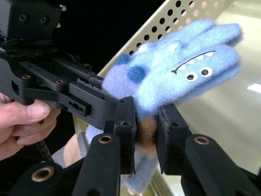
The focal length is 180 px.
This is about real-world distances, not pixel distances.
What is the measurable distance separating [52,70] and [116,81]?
0.077 metres

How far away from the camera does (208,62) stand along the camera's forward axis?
0.105 metres

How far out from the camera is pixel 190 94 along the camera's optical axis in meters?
0.108

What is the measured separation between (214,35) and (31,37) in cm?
15.9

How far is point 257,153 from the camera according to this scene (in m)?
0.168

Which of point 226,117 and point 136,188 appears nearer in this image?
point 136,188

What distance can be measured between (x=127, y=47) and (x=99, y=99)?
0.149 meters

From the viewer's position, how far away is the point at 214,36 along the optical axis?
0.366 feet

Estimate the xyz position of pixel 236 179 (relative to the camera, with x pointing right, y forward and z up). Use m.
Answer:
(0.026, 0.043, -0.020)

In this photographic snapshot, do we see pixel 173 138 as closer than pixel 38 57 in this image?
Yes

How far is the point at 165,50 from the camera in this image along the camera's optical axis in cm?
12.3

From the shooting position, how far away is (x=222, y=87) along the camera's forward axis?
0.219m

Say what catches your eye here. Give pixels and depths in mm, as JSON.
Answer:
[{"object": "glove", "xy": [181, 68], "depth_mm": 113}]

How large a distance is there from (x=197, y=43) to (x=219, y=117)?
123mm

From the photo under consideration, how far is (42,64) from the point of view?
16.1cm

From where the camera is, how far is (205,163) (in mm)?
49

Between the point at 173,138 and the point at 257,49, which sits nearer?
the point at 173,138

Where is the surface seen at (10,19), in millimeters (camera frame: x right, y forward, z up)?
(-99, 142, 65)
